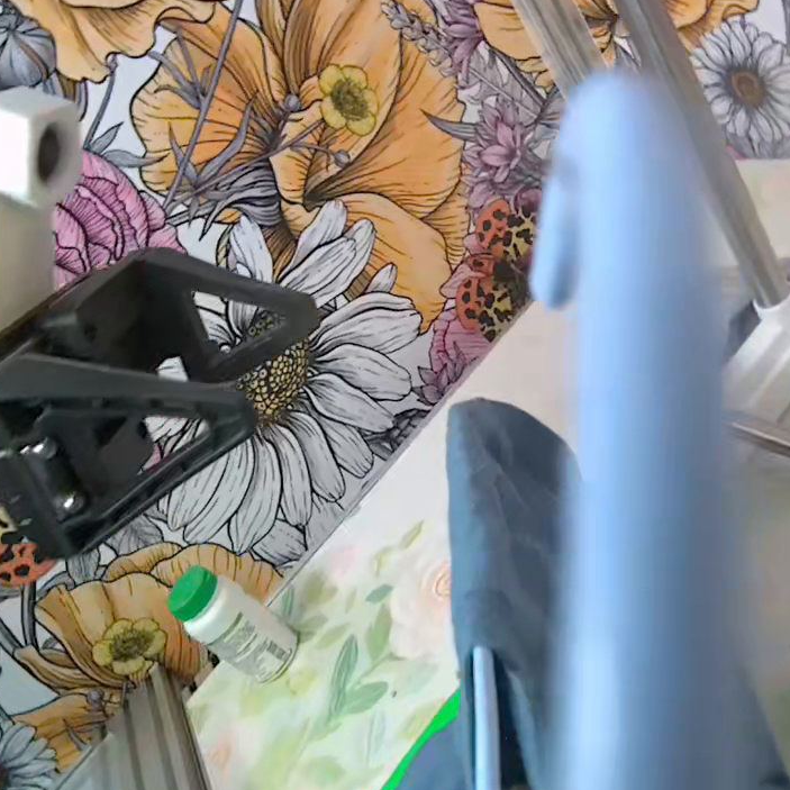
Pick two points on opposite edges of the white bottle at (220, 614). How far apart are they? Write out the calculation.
Physical span ≈ 11.0 cm
Edge pixels: (178, 581), (285, 667)
Apparent span = √((285 - 178)² + (667 - 581)²) = 137 px
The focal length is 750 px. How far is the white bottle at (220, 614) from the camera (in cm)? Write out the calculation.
Distance = focal length · physical span / apparent span = 750 · 11.0 / 137 = 60.2 cm
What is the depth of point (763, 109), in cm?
70.5
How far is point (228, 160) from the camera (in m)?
0.667
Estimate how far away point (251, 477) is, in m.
0.750
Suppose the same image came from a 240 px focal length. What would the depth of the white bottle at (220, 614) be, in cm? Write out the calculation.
Distance = focal length · physical span / apparent span = 240 · 11.0 / 137 = 19.3 cm
